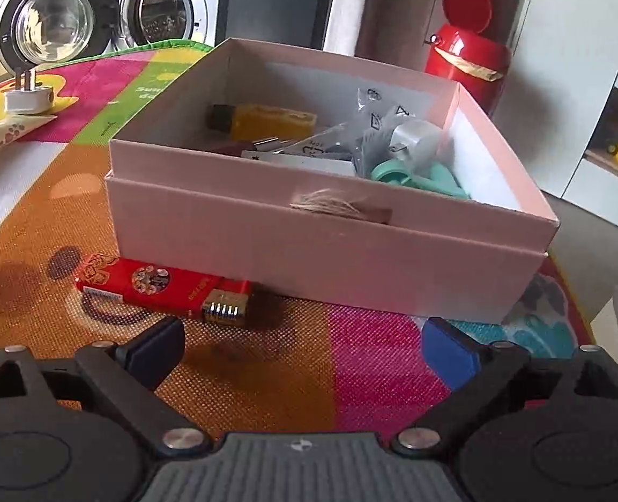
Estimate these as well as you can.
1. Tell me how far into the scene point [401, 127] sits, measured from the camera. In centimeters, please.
About 27.9 centimeters
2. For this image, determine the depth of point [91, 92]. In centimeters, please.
About 33.6 centimeters
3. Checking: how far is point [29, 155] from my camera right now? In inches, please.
About 9.5 inches
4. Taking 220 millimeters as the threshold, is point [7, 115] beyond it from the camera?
Yes
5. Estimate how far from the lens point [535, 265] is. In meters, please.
About 0.162 meters
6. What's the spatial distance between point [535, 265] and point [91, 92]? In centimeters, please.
About 40.2 centimeters
